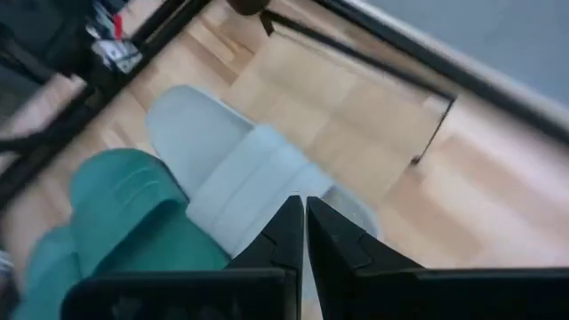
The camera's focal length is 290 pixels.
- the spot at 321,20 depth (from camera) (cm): 49
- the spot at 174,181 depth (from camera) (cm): 26
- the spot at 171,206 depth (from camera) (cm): 25
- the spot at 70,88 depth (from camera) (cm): 62
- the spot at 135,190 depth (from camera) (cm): 25
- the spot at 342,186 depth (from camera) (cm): 25
